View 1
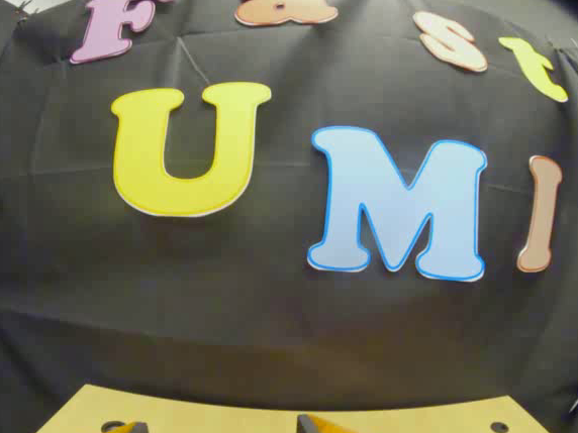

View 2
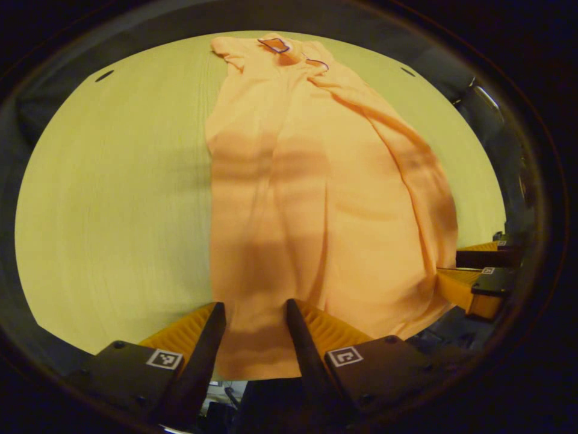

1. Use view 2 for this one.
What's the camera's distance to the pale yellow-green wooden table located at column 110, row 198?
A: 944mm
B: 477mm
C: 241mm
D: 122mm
D: 122mm
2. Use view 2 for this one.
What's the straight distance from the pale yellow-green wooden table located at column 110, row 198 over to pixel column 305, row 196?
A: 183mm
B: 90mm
A: 183mm
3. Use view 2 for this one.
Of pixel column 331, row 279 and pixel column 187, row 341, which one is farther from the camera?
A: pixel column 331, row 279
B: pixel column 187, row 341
A: pixel column 331, row 279
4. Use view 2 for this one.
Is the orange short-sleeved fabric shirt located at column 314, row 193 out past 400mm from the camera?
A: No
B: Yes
A: No
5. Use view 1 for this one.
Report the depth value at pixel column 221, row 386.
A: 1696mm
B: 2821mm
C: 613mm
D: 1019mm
C: 613mm
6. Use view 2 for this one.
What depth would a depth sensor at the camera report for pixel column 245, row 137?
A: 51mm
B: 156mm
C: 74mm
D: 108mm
B: 156mm
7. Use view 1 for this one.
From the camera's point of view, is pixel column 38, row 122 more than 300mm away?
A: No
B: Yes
B: Yes
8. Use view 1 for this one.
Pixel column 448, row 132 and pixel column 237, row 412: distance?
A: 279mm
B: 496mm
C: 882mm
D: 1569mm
C: 882mm
